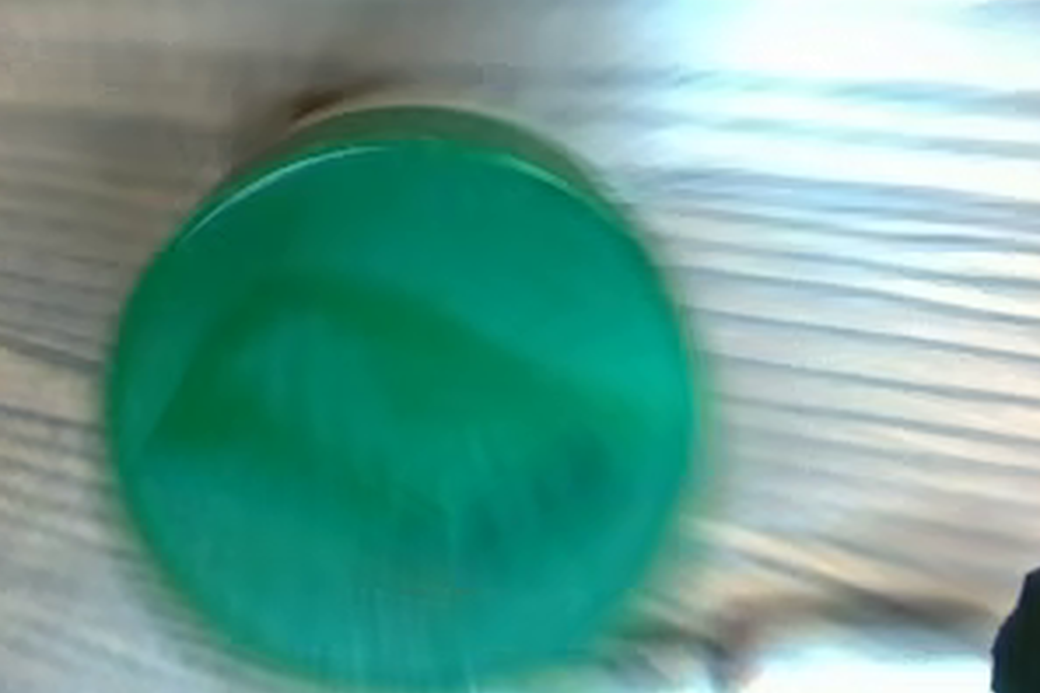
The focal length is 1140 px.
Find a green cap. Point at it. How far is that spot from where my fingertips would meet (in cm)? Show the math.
Where the fingertips would meet: pixel (448, 616), depth ≈ 9.5 cm
Green cap: pixel (404, 379), depth ≈ 11.5 cm
Ahead = object depth − fingertip depth = 11.5 − 9.5 = 2.0 cm
Right of the fingertips ≈ -0.5 cm
Down from the fingertips ≈ -1.7 cm
Straight-line distance = √(ahead² + right² + down²) = √(2.0² + (-0.5)² + (-1.7)²) = 2.7 cm
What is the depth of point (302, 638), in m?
0.121
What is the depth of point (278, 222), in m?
0.114
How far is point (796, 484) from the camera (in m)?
0.204
